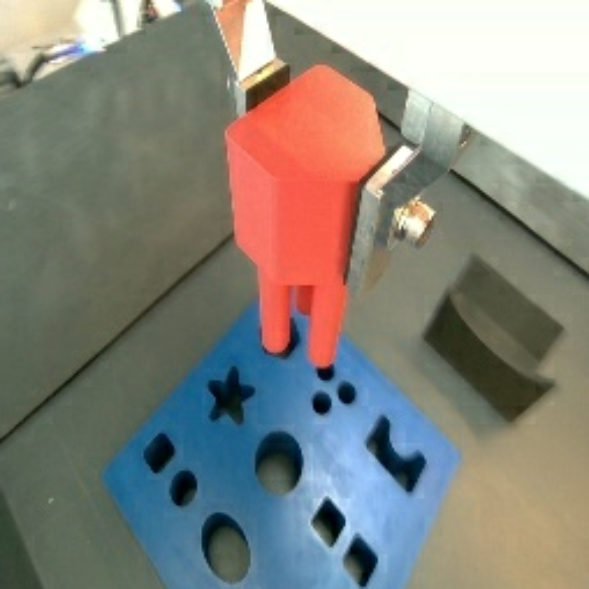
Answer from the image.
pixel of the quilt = not found
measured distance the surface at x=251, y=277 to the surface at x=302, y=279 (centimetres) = 33
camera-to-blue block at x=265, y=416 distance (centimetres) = 34
